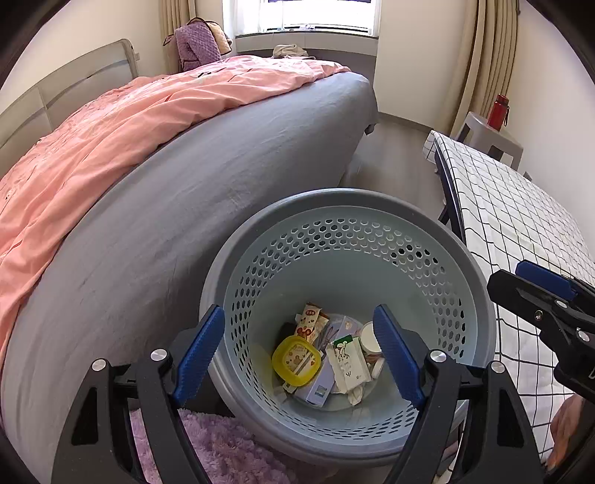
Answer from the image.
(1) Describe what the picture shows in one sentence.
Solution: A bedroom seen from a gripper camera, with a round grey perforated basket holding a few small items, beside a bed with a pink cover and a table with a checked cloth.
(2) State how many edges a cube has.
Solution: Twelve edges.
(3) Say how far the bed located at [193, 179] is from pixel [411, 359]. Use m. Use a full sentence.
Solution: distance from the bed located at [193, 179] to pixel [411, 359] is roughly 0.277 meters
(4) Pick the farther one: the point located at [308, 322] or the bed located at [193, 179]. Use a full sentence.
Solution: Given the point located at [308, 322] and the bed located at [193, 179], the farther one from the lens is the point located at [308, 322].
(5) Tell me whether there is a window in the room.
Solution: Yes, there is.
